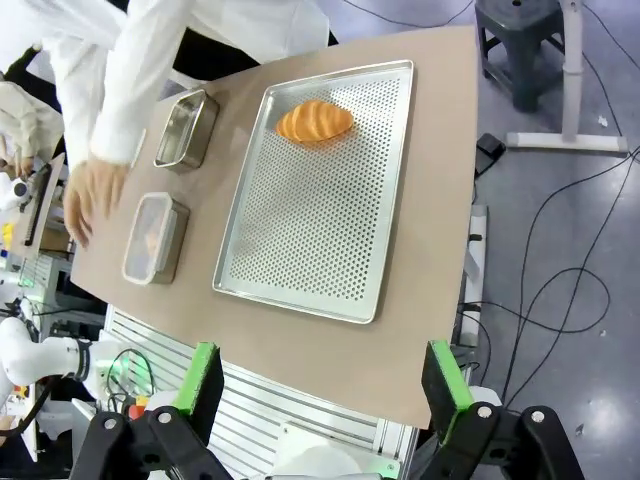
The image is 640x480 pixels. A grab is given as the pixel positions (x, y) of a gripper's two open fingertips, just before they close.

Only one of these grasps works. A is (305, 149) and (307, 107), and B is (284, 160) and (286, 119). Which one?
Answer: A

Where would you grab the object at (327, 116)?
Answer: [[325, 144], [331, 98]]

